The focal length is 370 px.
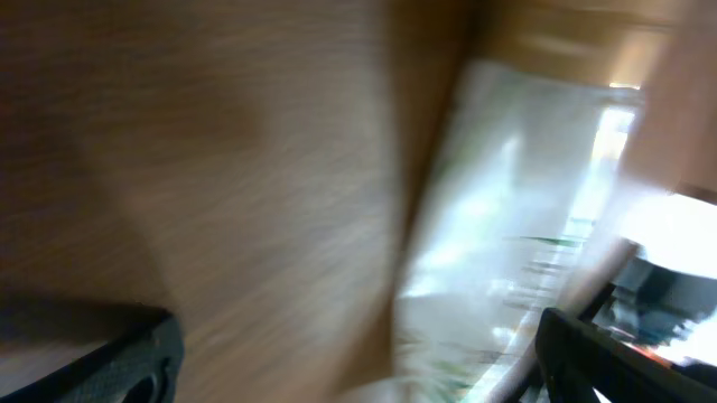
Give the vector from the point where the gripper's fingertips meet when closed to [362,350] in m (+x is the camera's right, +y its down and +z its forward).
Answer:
(0.002, 0.034, 0.070)

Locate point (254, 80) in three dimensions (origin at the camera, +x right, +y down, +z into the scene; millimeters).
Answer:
(-25, -29, 87)

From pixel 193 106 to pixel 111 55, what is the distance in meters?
0.017

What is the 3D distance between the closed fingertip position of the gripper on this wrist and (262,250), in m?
0.036

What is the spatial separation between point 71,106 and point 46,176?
1.4cm

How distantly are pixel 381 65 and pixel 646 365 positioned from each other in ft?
0.308

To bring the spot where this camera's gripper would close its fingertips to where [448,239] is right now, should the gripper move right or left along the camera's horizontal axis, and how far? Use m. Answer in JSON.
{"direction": "right", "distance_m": 0.039}

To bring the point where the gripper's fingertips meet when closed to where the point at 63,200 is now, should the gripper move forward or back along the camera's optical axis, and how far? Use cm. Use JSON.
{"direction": "back", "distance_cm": 2.3}

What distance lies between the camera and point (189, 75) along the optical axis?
0.077m

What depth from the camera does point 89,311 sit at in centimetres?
8.4

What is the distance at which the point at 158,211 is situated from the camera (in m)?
0.085

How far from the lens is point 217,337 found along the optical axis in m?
0.111

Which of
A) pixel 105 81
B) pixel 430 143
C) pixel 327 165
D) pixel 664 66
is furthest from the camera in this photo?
pixel 664 66

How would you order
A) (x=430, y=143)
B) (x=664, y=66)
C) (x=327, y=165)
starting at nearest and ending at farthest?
1. (x=327, y=165)
2. (x=430, y=143)
3. (x=664, y=66)

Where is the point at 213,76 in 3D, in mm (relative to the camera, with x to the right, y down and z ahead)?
(-33, -28, 81)

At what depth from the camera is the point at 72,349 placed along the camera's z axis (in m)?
0.085

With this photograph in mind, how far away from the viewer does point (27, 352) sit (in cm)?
8.0

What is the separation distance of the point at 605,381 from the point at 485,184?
0.291 feet

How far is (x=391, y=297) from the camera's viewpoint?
6.39 inches

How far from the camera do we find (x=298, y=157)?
0.103m

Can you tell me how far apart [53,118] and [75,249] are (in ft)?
0.093

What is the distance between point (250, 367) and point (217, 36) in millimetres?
105

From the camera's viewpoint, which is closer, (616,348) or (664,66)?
(616,348)

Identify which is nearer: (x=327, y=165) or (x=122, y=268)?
(x=122, y=268)

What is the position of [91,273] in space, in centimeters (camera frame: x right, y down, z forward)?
(-6.1, 1.6, 8.1)

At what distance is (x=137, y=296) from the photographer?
90 millimetres

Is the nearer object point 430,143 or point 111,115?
point 111,115
